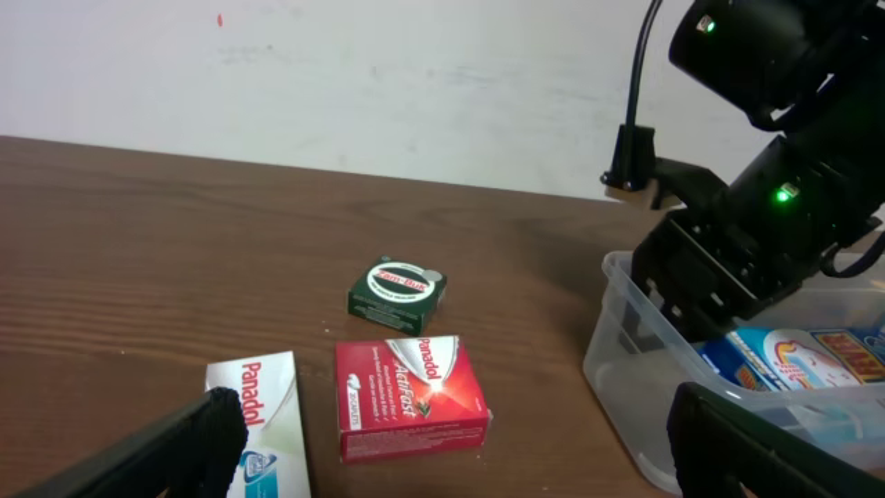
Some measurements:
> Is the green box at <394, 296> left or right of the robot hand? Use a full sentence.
The green box at <394, 296> lies to the gripper's left.
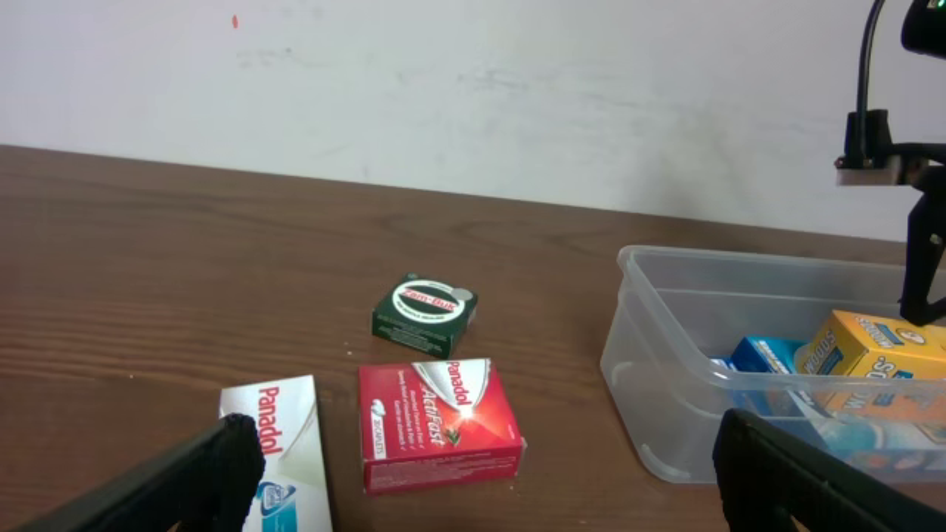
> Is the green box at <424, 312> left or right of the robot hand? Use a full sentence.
The green box at <424, 312> lies to the gripper's left.
